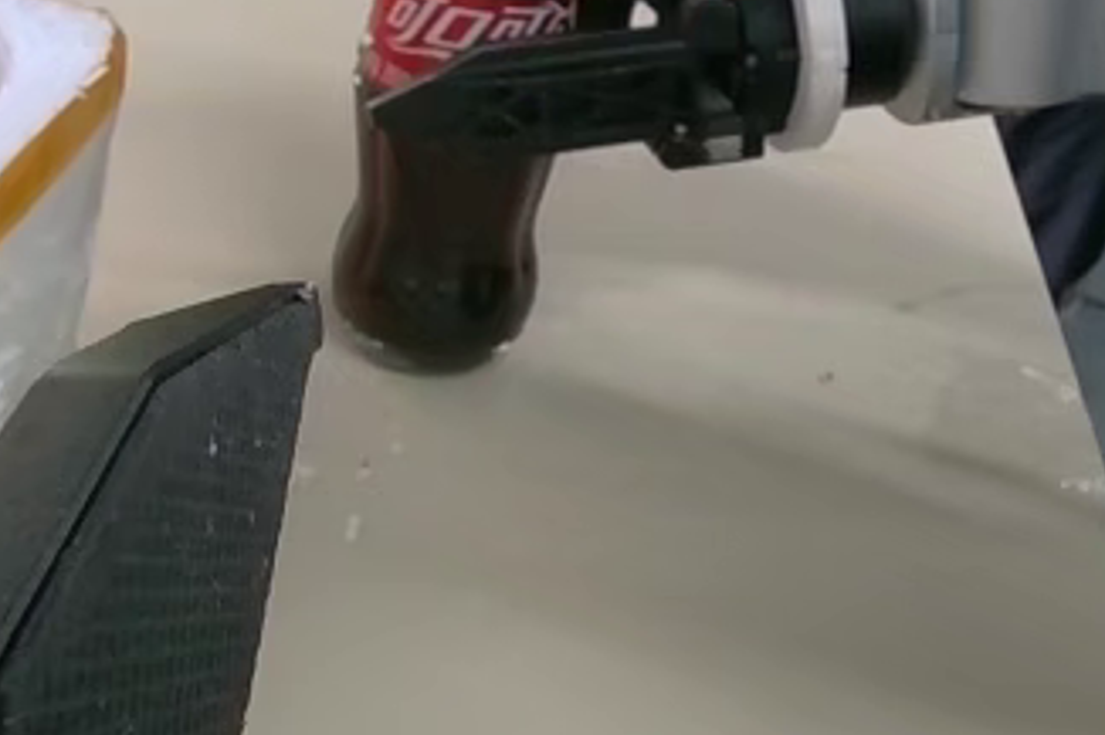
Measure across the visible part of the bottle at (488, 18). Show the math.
Physical span ≈ 5.0 cm
Endpoints: (373, 3), (568, 29)
Span in the image = √((568 - 373)² + (29 - 3)²) = 197 px
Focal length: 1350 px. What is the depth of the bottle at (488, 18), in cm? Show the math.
Depth = focal length · physical span / span in the image = 1350 · 5.0 / 197 = 34.3 cm
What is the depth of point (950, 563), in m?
0.359
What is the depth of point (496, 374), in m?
0.380
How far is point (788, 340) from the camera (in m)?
0.428
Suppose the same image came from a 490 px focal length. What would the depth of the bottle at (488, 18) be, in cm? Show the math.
Depth = focal length · physical span / span in the image = 490 · 5.0 / 197 = 12.4 cm
